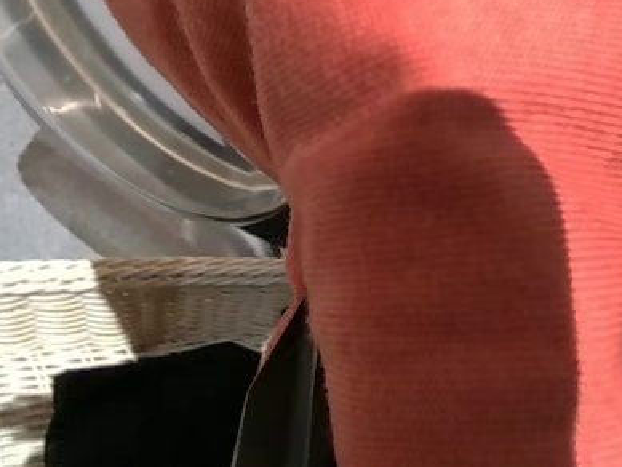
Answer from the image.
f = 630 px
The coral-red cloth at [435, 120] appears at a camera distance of 57 millimeters.
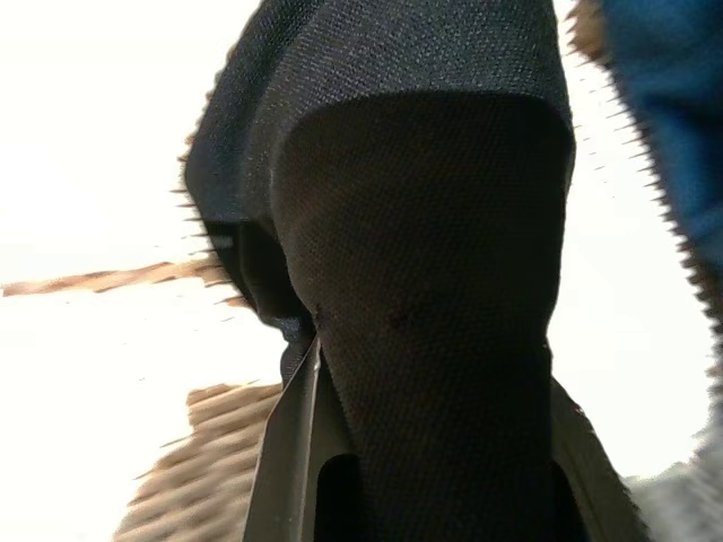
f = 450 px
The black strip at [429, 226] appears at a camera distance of 69 millimeters.
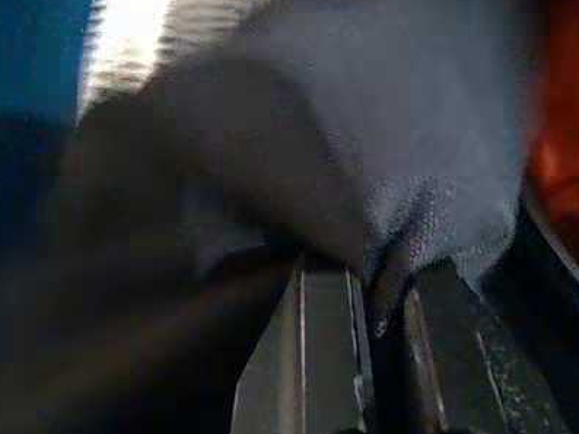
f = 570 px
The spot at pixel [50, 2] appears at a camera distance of 188 millimeters.
